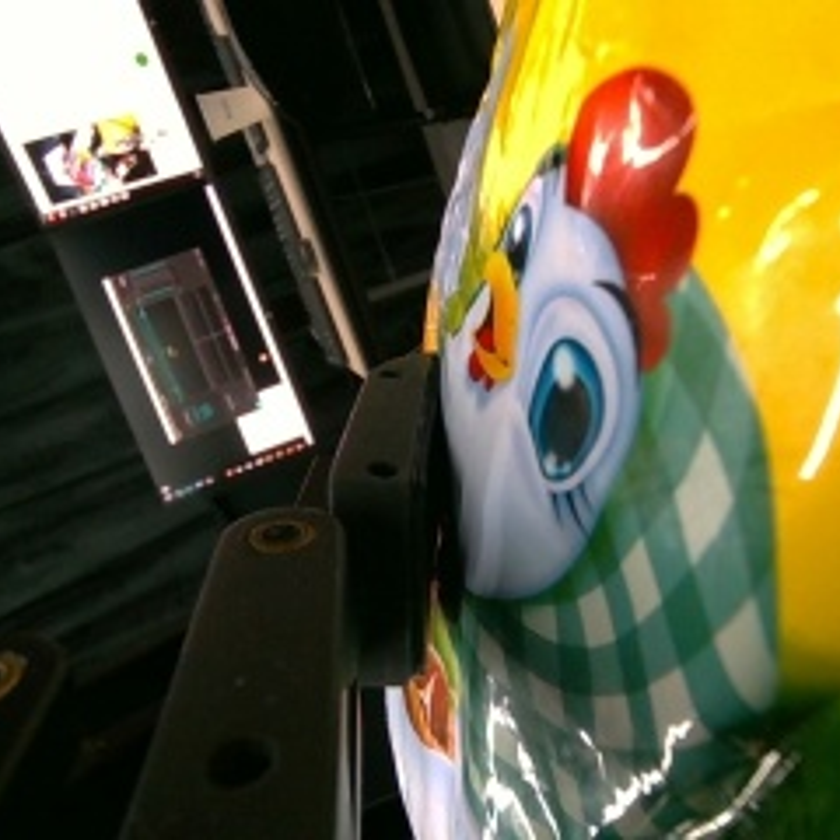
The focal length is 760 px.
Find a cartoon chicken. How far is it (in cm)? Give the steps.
Position in the image: (554, 344)
Endpoints: (465, 586), (661, 76)
Apparent span = √((661 − 465)² + (586 − 76)²) = 546 px
Real span ≈ 5.8 cm
Distance = focal length × real span / apparent span = 760 × 5.8 / 546 = 8.1 cm
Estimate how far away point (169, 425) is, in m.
1.67
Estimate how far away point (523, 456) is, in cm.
8.2
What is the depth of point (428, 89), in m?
1.34
